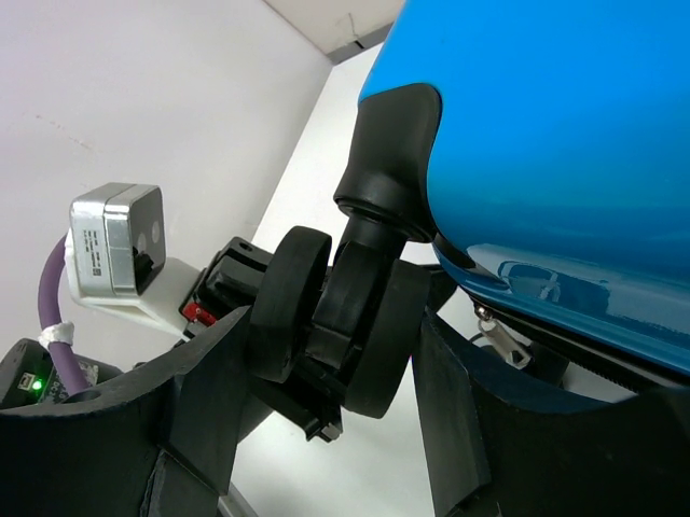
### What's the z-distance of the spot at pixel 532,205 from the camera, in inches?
Looks like 3.8 inches.

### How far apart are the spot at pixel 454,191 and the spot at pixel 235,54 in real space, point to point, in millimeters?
Around 739 millimeters, point to point.

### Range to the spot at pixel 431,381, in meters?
About 0.111 meters.

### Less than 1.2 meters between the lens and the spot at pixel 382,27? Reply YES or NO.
YES

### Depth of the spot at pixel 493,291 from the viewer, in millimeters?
Around 135 millimeters.

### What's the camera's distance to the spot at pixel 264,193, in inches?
31.2 inches from the camera.

